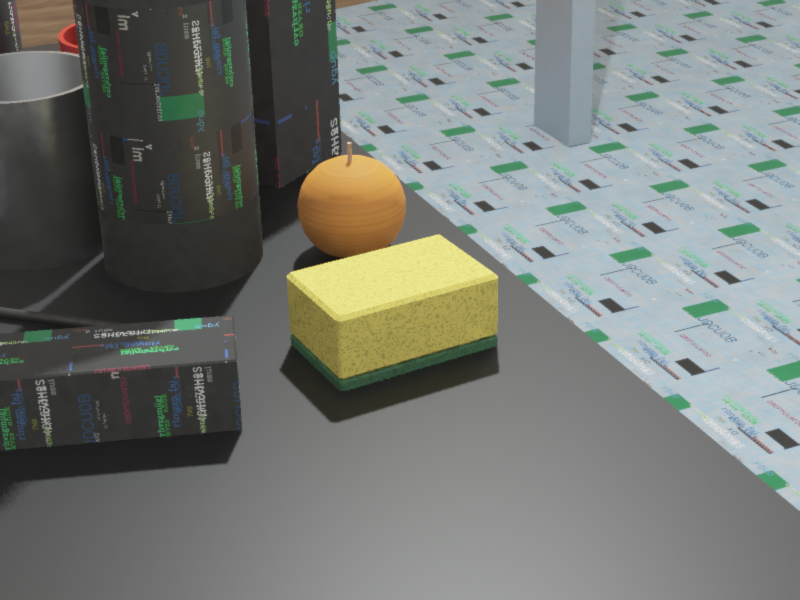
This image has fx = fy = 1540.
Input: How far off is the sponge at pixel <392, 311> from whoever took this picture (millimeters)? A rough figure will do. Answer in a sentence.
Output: The sponge at pixel <392, 311> sits about 721 millimeters away.
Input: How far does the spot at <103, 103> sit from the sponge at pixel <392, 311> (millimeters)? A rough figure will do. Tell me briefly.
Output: About 193 millimeters.
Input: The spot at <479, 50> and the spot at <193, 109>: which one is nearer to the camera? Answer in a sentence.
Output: The spot at <193, 109> is closer to the camera.
